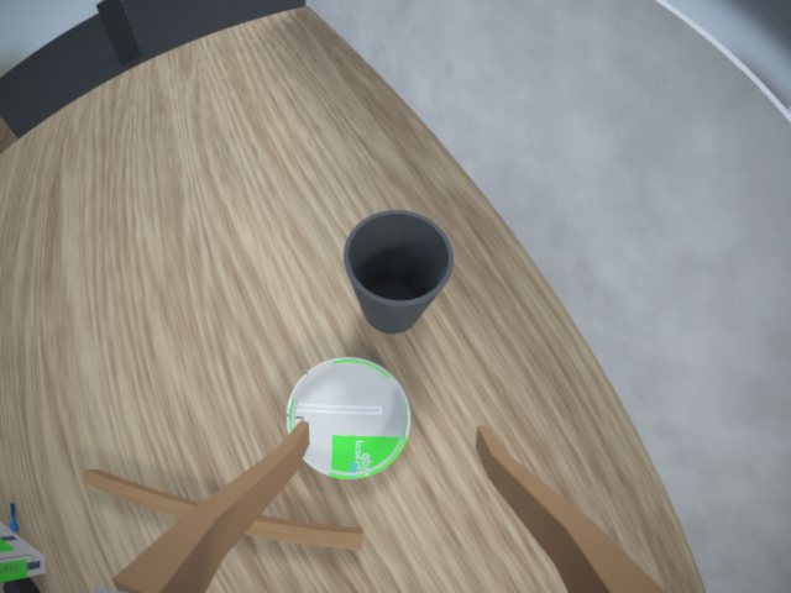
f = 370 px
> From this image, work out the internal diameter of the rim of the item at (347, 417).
About 80 mm.
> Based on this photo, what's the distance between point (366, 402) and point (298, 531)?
About 104 mm.
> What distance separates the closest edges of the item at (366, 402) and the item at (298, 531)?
About 37 mm.
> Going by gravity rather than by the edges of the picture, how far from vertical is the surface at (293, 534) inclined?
About 89°.
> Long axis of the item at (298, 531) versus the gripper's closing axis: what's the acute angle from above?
About 2°.
